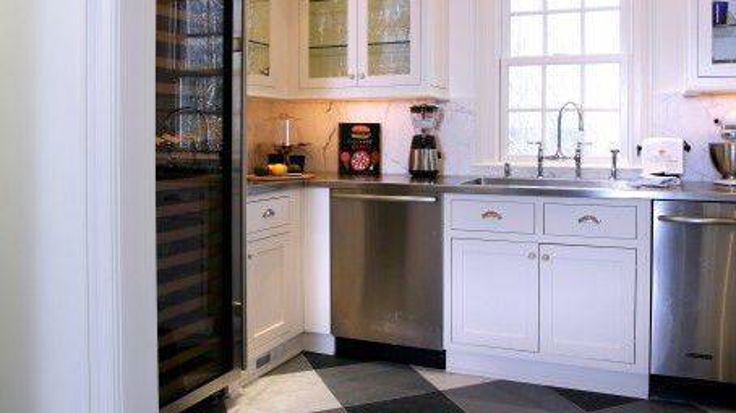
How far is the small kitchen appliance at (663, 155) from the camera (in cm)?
310.0
